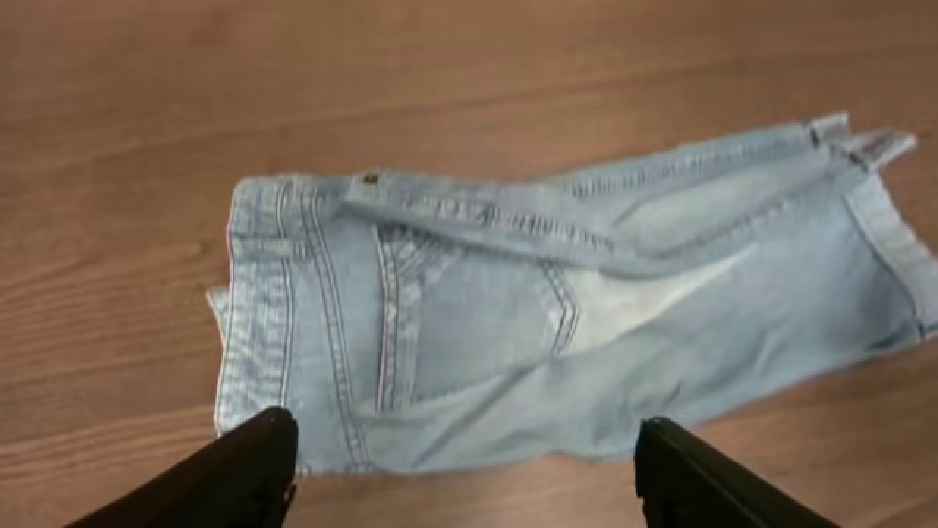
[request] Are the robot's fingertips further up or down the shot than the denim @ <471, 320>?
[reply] down
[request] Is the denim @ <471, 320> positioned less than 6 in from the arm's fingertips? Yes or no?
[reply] no
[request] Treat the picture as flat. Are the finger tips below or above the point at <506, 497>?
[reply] above
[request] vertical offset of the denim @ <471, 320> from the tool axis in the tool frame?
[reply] down by 4.7 in
